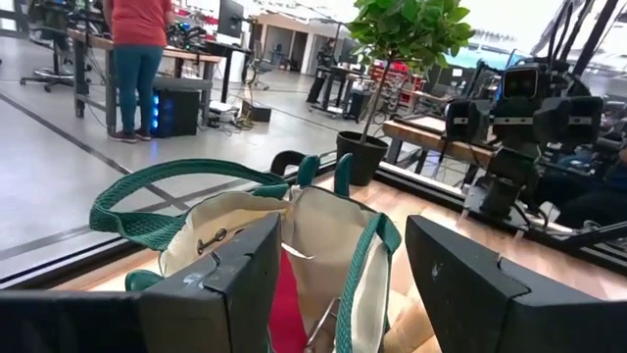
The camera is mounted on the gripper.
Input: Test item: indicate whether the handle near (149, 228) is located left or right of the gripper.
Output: left
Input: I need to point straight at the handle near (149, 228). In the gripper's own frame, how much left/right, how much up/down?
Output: left: 98 mm, down: 27 mm
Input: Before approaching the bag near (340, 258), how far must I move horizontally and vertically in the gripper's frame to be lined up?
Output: right: 11 mm, down: 100 mm
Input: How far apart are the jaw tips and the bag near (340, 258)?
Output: 169 mm
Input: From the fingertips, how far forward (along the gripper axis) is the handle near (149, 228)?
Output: 52 mm
